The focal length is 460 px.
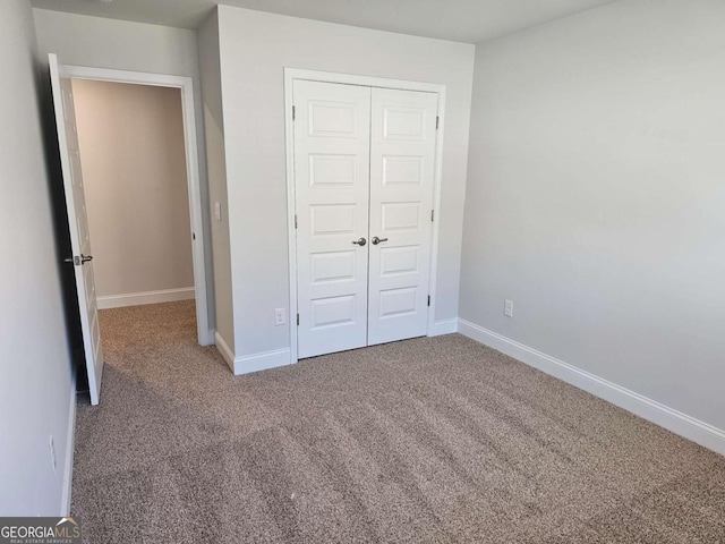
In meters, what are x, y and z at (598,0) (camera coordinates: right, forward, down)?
(1.37, 2.68, -1.58)

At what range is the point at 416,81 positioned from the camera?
3559mm

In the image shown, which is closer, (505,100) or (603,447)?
(603,447)

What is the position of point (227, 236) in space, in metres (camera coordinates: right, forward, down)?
(-0.94, 3.19, -0.25)

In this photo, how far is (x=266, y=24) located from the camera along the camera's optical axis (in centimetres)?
298

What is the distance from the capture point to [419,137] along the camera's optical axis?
370cm

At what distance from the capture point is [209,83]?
3.21 metres

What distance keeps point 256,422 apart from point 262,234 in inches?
50.0

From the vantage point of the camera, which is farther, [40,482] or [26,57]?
[26,57]

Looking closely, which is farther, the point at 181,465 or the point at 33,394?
the point at 181,465

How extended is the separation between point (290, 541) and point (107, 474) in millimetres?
1016

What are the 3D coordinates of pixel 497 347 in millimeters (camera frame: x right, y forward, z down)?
(1124, 3828, 626)

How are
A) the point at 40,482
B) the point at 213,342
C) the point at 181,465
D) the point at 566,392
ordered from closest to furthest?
the point at 40,482 < the point at 181,465 < the point at 566,392 < the point at 213,342

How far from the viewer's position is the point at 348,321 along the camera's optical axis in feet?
12.3

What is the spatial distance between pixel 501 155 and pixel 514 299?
113cm

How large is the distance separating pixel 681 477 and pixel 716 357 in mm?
664

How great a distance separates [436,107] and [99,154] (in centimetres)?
330

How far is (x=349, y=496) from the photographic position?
6.86ft

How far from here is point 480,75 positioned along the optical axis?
3.71 meters

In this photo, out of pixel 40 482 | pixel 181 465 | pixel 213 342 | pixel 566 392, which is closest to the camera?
pixel 40 482

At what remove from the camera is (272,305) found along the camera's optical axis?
11.1 ft

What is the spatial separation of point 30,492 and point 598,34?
3519 mm

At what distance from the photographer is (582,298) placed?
3105mm
